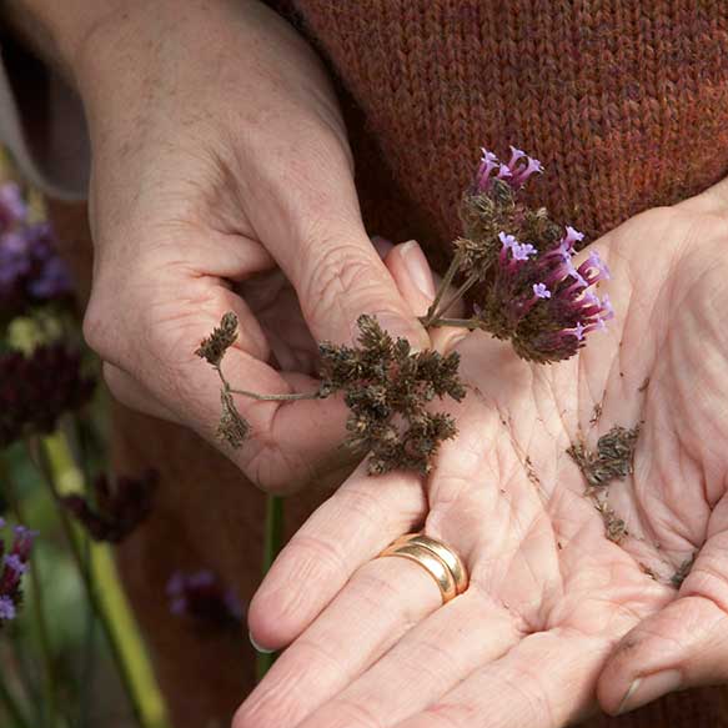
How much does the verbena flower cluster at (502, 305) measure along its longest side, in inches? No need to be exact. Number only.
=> 4
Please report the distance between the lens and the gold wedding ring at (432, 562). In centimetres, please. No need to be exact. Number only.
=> 37
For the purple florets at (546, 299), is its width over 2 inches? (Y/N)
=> N
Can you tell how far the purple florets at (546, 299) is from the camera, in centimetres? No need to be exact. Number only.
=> 38
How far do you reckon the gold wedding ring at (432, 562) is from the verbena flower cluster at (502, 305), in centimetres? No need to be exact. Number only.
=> 6
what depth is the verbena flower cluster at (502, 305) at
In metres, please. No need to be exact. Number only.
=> 0.38
